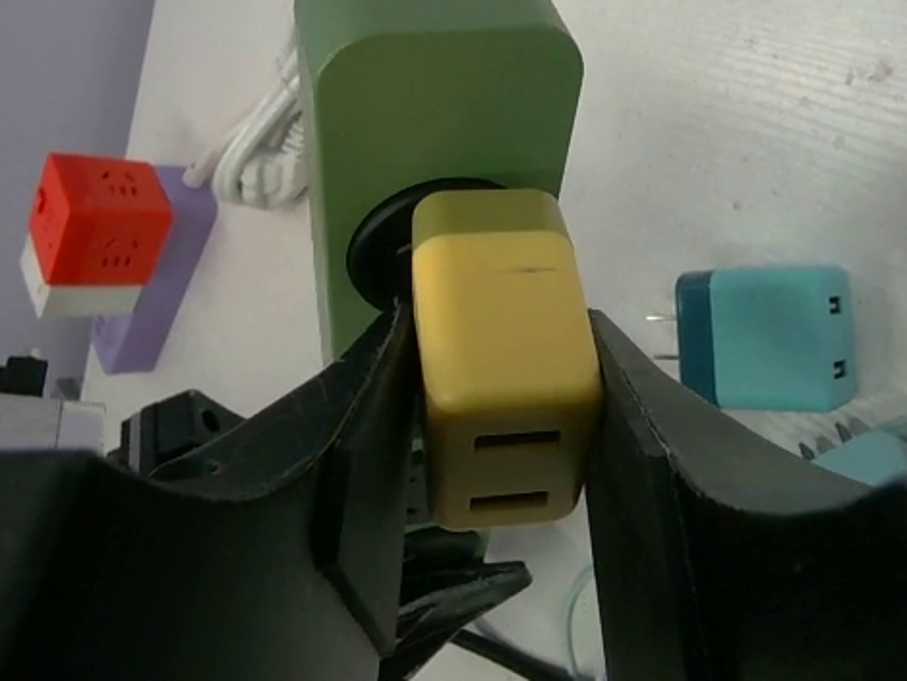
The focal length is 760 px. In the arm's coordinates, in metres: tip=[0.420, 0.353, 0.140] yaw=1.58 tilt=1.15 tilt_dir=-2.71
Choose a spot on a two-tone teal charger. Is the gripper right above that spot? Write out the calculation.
Two-tone teal charger: at (764, 335)
Where the gripper would land: (726, 324)
Gap right in the picture ~ 0.011 m
Gap up in the picture ~ -0.003 m
Picture right, in the arm's axes = (cos(yaw), sin(yaw)) = (cos(1.58), sin(1.58)) = (-0.009, 1.000)
Picture up, in the arm's axes = (-sin(yaw), cos(yaw)) = (-1.000, -0.009)
Move = gap right * picture right + gap up * picture up = 0.011 * (-0.009, 1.000) + (-0.003) * (-1.000, -0.009) = (0.003, 0.011) m
Target = tip + move = (0.420, 0.353) + (0.003, 0.011) = (0.423, 0.364) m
Distance to move = sqrt(0.003**2 + 0.011**2) = 0.011 m
Lined up (within 0.02 m)? 0.011 < 0.02, so yes
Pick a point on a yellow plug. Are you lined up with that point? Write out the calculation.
Yellow plug: at (505, 339)
Where the gripper would land: (726, 324)
Gap right in the picture ~ 0.027 m, ignoring height (the point only appears left of the landing spot because of the viewpoint)
Gap up in the picture ~ -0.001 m
Picture right, in the arm's axes = (cos(yaw), sin(yaw)) = (cos(1.58), sin(1.58)) = (-0.009, 1.000)
Picture up, in the arm's axes = (-sin(yaw), cos(yaw)) = (-1.000, -0.009)
Move = gap right * picture right + gap up * picture up = 0.027 * (-0.009, 1.000) + (-0.001) * (-1.000, -0.009) = (0.001, 0.027) m
Target = tip + move = (0.420, 0.353) + (0.001, 0.027) = (0.421, 0.380) m
Distance to move = sqrt(0.001**2 + 0.027**2) = 0.027 m
Lined up (within 0.02 m)? 0.027 >= 0.02, so no
